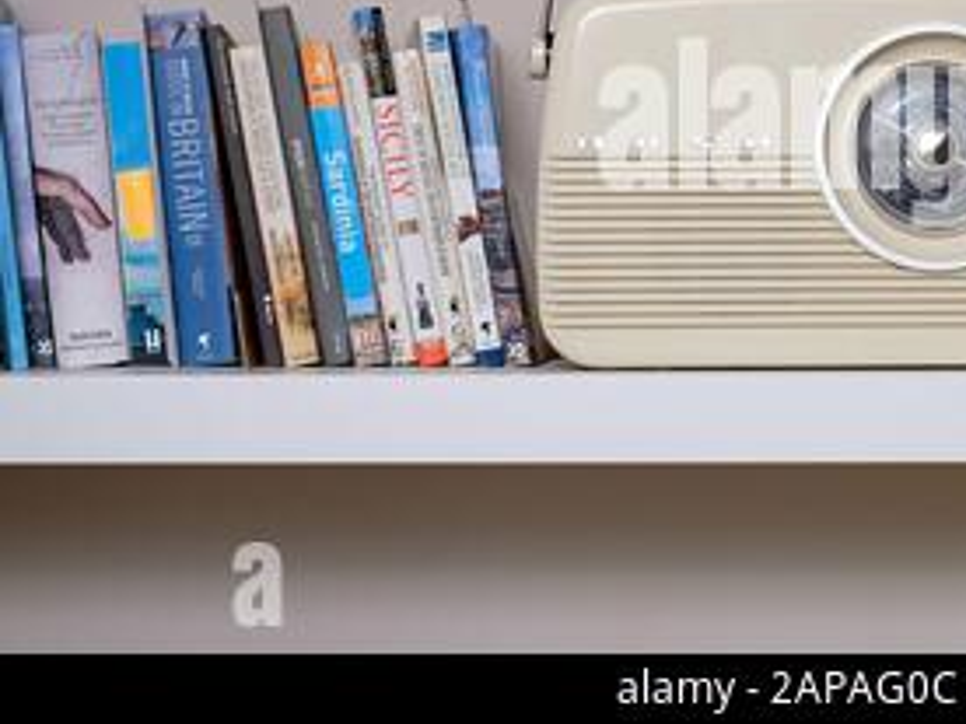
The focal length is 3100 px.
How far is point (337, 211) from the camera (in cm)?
190.1
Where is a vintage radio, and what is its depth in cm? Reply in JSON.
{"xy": [820, 159], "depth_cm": 181.9}
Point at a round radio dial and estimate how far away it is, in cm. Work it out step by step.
Pixel: (936, 145)
Endpoints: (932, 64), (936, 229)
Size in the image = √((936 - 932)² + (229 - 64)²) = 165 px
Real size ≈ 9.8 cm
Distance from the camera = focal length × real size / size in the image = 3100 × 9.8 / 165 = 184.1 cm
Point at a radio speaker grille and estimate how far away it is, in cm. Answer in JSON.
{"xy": [785, 253], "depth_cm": 181.9}
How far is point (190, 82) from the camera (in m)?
1.91
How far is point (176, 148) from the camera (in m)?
1.91
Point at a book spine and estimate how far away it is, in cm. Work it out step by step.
Pixel: (306, 187)
Endpoints: (274, 8), (341, 365)
Size in the image = √((341 - 274)² + (365 - 8)²) = 363 px
Real size ≈ 22.3 cm
Distance from the camera = focal length × real size / size in the image = 3100 × 22.3 / 363 = 190.4 cm
